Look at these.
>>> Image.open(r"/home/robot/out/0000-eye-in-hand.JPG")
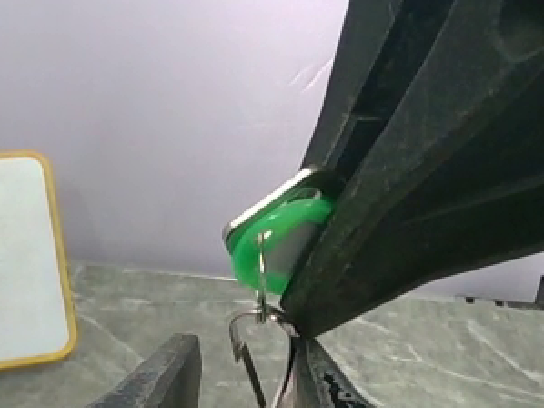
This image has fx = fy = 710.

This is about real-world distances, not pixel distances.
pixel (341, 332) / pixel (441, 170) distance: 539 millimeters.
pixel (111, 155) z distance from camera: 765 millimeters.
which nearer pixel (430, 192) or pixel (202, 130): Pixel (430, 192).
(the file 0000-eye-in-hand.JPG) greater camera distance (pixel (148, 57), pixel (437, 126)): Pixel (148, 57).
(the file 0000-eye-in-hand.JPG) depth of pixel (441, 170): 116 millimeters.
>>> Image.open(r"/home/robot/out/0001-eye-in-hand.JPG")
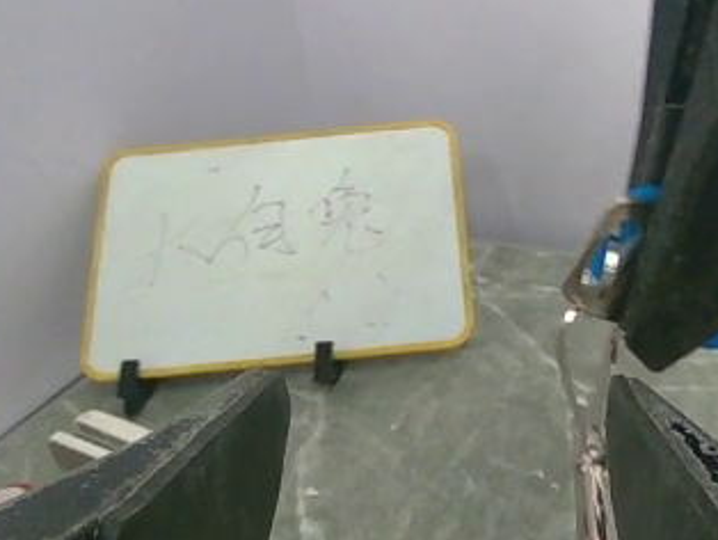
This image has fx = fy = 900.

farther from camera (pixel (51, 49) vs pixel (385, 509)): Pixel (51, 49).
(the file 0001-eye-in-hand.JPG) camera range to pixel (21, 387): 752 millimeters.
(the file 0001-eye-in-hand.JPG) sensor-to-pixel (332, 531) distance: 551 millimeters.
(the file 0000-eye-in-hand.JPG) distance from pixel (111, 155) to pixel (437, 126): 693 millimeters.
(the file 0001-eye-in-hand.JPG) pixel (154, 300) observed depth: 724 millimeters.
